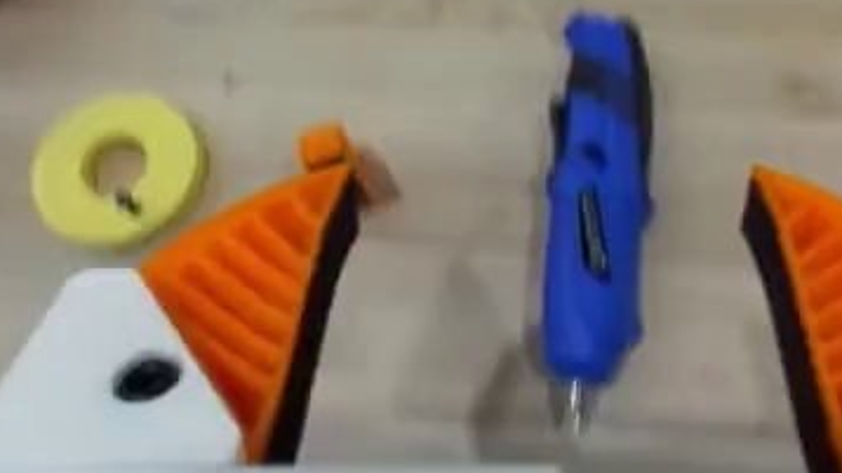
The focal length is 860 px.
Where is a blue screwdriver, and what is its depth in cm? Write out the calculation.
Pixel: (603, 109)
Opposite edges: (588, 420), (607, 18)
Span in pixels = sqrt((607 - 588)^2 + (420 - 18)^2) = 402 px
Physical span ≈ 21.2 cm
Distance from the camera = focal length * physical span / span in pixels = 860 * 21.2 / 402 = 45.4 cm
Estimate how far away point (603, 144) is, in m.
0.442
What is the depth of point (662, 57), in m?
0.506
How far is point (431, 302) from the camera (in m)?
0.453
